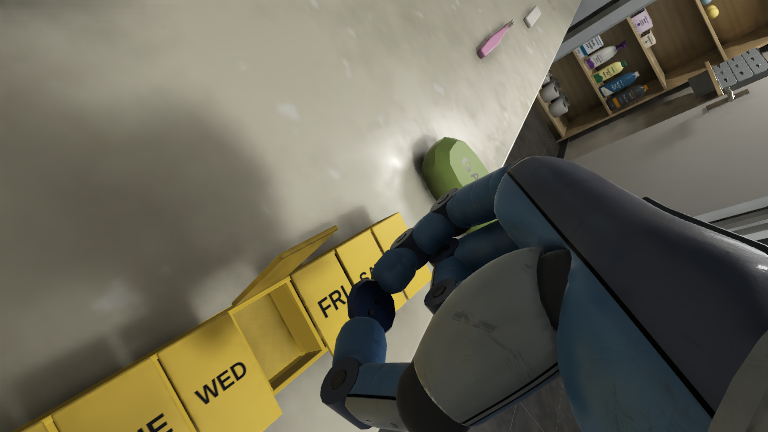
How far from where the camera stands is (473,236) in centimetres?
14.2

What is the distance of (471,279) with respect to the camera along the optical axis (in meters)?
0.086

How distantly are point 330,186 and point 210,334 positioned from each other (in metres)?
0.121

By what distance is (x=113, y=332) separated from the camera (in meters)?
0.153

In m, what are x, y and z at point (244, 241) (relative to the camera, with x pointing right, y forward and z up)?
(-0.067, 0.201, -0.012)

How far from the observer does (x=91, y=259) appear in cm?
15.5

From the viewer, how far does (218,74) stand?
22.3 centimetres

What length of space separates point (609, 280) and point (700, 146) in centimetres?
207.5

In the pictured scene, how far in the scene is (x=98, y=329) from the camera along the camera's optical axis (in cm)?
15.0

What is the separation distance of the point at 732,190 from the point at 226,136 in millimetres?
1749

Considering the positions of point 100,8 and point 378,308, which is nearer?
point 378,308

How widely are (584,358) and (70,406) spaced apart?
137mm

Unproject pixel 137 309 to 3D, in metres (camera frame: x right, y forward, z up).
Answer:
(-0.095, 0.160, -0.036)

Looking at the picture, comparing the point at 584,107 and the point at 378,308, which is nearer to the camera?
the point at 378,308

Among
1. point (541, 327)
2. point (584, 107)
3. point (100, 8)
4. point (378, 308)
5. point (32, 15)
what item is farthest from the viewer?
point (584, 107)

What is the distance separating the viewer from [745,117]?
1.648m

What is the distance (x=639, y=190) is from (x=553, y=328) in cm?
196.2

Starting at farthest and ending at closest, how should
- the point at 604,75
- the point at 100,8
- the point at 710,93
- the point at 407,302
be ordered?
the point at 604,75 → the point at 710,93 → the point at 407,302 → the point at 100,8

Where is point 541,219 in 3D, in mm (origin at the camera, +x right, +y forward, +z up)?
(34, 90, -1)

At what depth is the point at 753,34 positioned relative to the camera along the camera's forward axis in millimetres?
2509

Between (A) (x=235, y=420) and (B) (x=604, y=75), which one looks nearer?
(A) (x=235, y=420)

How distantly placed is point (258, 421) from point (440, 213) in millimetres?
102

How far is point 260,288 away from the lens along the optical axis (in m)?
0.161
